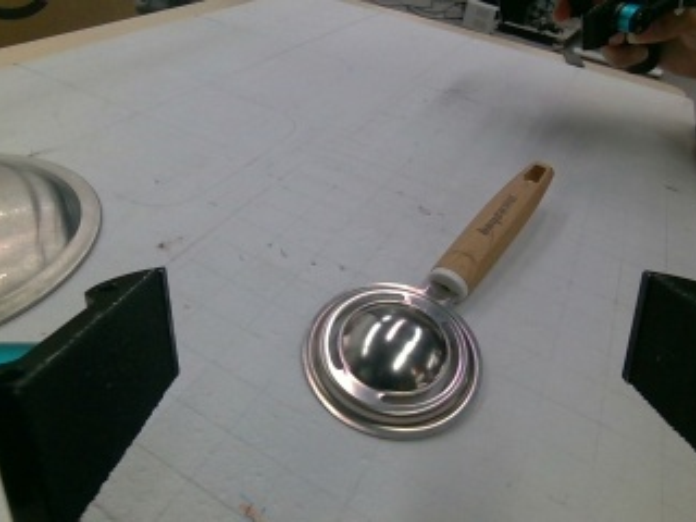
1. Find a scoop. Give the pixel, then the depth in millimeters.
(392, 359), 193 millimetres
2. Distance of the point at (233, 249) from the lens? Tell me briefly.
238 millimetres or so.
